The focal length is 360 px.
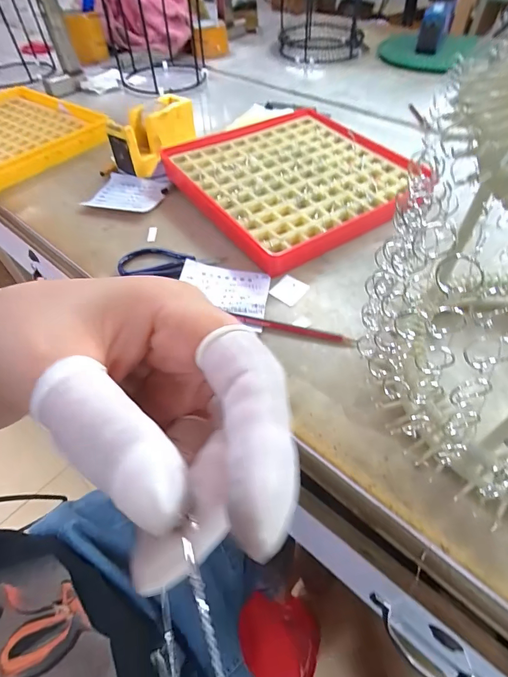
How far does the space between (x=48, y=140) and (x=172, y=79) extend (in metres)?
0.41

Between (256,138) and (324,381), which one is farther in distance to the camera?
(256,138)

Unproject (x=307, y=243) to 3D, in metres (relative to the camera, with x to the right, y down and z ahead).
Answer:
(0.057, -0.101, 0.382)

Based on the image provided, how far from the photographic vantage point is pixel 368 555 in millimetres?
276

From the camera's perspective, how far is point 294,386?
1.007 ft

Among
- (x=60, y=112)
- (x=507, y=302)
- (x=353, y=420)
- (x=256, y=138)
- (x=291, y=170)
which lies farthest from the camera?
(x=60, y=112)

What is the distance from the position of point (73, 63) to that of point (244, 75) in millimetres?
385

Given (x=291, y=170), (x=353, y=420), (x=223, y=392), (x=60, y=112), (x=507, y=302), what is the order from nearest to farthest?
(x=223, y=392), (x=353, y=420), (x=507, y=302), (x=291, y=170), (x=60, y=112)

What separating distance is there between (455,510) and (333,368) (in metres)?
0.14

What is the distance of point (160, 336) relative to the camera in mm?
108

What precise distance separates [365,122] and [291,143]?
0.22 m

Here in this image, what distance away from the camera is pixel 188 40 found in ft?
2.75

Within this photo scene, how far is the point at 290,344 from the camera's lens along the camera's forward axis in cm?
33.7

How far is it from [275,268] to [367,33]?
0.82 meters

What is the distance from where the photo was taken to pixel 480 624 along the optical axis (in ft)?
0.81

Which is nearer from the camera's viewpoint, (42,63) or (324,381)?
(324,381)

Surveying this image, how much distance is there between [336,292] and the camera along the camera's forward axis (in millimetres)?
378

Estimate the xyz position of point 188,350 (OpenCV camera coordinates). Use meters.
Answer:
(-0.019, 0.003, 0.105)

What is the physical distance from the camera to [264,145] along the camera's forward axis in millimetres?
535

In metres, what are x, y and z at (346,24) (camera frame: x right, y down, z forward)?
(0.242, -0.819, 0.934)

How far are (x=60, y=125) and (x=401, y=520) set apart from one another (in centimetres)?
75.2

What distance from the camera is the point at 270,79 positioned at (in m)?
0.84

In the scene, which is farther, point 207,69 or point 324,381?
point 207,69
